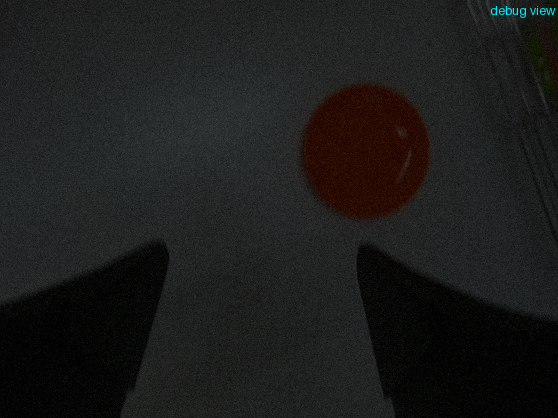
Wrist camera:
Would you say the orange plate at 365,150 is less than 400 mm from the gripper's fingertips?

yes

